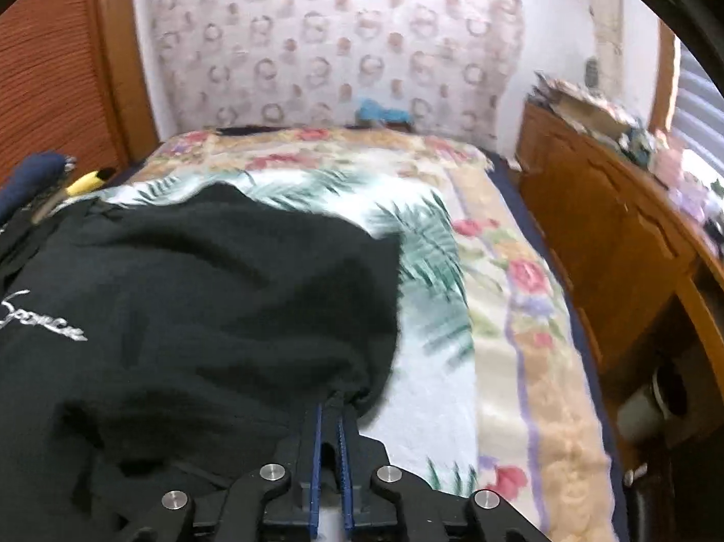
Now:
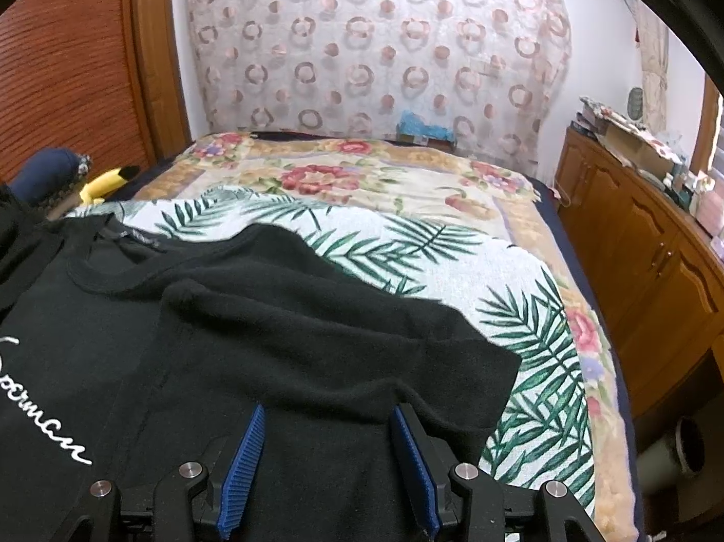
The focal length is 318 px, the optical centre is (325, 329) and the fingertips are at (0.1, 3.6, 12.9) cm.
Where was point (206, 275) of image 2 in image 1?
[171, 218]
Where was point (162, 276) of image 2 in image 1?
[139, 223]
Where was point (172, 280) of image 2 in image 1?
[146, 223]
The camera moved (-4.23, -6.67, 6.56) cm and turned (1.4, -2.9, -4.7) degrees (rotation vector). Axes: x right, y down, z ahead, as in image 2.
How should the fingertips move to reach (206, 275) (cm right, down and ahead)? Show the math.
In image 1: (171, 218)
Lens distortion: too large to triangulate
Depth ≈ 16.1 cm
Right of the camera ≈ -6.4 cm
Down from the camera ≈ -2.9 cm
From the fingertips = (right, down, depth) − fingertips = (-6.4, -2.9, 16.1) − (0.1, 3.6, 12.9) = (-6.5, -6.5, 3.2) cm
Would closing now pinch that exact spot? no
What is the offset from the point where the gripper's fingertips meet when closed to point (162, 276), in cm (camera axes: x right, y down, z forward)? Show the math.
In image 1: (139, 223)
Lens distortion: too large to triangulate
Depth ≈ 17.2 cm
Right of the camera ≈ -9.9 cm
Down from the camera ≈ -3.2 cm
From the fingertips = (right, down, depth) − fingertips = (-9.9, -3.2, 17.2) − (0.1, 3.6, 12.9) = (-10.0, -6.8, 4.3) cm
Would closing now pinch that exact spot? no
